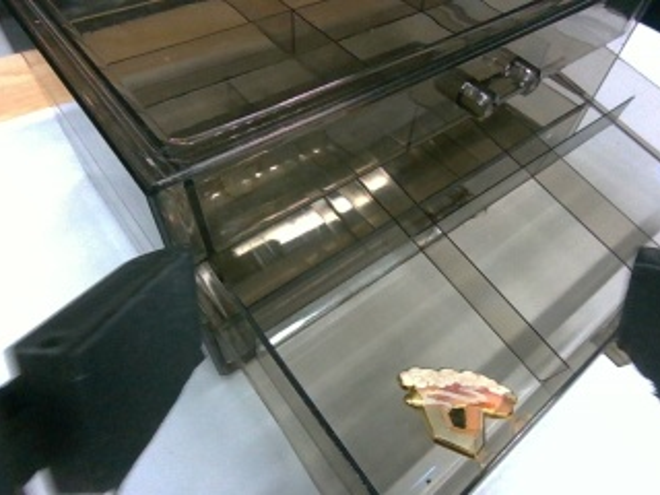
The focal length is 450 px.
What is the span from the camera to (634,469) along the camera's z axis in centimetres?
15.9

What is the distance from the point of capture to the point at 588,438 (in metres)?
0.165

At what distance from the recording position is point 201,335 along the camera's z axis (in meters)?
0.087

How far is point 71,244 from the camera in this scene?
0.208m

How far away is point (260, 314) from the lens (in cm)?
16.2

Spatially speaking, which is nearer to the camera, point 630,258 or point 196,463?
point 196,463

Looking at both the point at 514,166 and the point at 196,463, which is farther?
the point at 514,166

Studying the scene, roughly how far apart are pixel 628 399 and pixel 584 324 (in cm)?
3.5

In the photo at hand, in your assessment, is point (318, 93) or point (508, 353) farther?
point (508, 353)

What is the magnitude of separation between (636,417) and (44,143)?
30.7 centimetres

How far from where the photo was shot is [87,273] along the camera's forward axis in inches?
7.85

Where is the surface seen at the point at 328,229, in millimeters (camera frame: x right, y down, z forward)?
(0, -6, 151)

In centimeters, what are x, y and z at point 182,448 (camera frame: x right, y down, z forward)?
(-5.1, 7.0, 16.0)

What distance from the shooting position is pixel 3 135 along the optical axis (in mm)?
245

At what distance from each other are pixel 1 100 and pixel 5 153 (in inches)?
3.02

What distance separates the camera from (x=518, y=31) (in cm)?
14.5

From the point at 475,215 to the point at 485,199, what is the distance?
0.035ft

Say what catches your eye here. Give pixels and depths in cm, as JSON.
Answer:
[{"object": "small gold-and-pink brooch", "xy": [456, 405], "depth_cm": 13.2}]
